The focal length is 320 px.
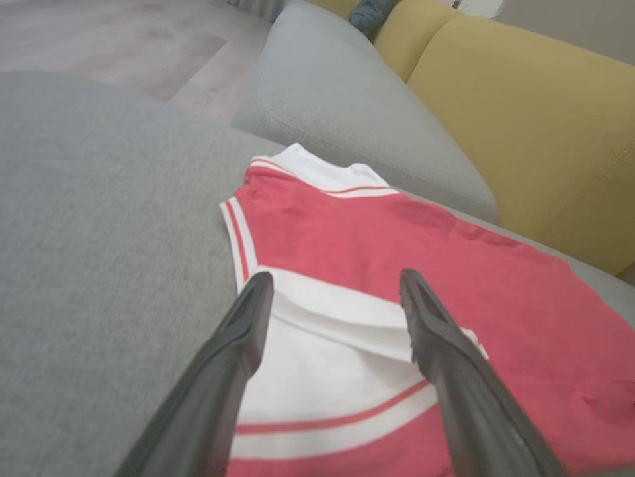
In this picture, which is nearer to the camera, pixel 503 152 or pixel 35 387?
pixel 35 387

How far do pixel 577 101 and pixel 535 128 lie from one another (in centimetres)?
9.1

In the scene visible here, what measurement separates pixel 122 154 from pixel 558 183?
2.354 ft

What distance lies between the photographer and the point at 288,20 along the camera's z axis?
138.3 cm

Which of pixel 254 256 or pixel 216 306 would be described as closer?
pixel 216 306

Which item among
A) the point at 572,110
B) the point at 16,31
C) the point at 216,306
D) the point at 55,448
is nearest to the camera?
the point at 55,448

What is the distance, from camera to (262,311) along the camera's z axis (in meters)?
0.090

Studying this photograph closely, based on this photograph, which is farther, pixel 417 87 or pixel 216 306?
pixel 417 87

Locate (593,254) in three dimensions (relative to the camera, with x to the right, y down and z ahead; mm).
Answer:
(586, 32, 642)

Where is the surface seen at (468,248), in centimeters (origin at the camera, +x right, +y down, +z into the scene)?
(15.5, 1.0, 32.3)

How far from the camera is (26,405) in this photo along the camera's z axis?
11.6 centimetres

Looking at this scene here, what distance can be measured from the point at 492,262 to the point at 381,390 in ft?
0.744

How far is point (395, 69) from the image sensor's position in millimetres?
1650

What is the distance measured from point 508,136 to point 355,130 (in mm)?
448

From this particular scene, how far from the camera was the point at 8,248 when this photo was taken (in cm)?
15.9

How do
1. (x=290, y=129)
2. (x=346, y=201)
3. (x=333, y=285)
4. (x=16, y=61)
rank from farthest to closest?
(x=16, y=61) → (x=290, y=129) → (x=346, y=201) → (x=333, y=285)

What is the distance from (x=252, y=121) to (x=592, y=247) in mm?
717

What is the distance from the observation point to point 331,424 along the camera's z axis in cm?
14.0

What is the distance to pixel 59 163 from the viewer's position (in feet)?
0.706

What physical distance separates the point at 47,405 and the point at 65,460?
0.022 m

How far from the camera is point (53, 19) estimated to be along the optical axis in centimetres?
130.8

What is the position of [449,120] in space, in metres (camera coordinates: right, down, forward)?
(0.431, -0.387, 1.045)

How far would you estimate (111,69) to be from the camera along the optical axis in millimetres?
1170
